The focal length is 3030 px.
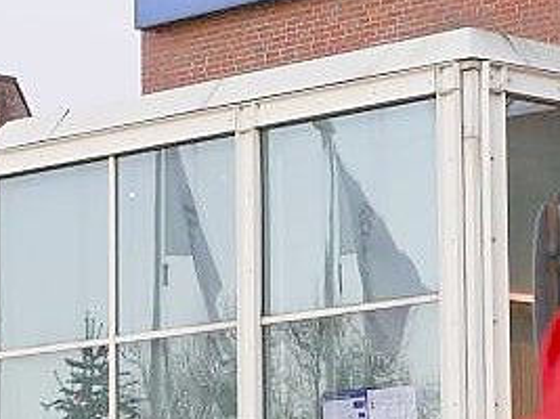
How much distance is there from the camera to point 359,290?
2358cm

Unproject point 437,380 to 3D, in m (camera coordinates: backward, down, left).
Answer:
(-22.74, 1.28, -1.18)

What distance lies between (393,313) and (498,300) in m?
0.94

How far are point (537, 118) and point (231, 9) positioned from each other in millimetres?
6836

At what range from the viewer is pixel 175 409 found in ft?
82.1

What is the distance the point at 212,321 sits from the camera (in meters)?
24.7

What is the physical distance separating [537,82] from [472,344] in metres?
2.14

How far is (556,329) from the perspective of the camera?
3058 millimetres

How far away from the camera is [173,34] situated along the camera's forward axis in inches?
1189

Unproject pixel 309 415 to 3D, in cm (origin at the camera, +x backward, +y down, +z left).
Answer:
(-2387, 163, -23)

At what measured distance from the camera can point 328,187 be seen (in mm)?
24012

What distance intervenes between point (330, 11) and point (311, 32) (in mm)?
269

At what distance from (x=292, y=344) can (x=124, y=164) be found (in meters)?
2.62

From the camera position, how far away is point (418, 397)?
22882 mm

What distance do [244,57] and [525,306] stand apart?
23.4 ft

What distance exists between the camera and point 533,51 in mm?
23247

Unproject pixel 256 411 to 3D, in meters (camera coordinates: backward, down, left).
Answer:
(-24.20, 1.62, 0.18)

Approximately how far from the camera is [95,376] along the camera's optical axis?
25.7m
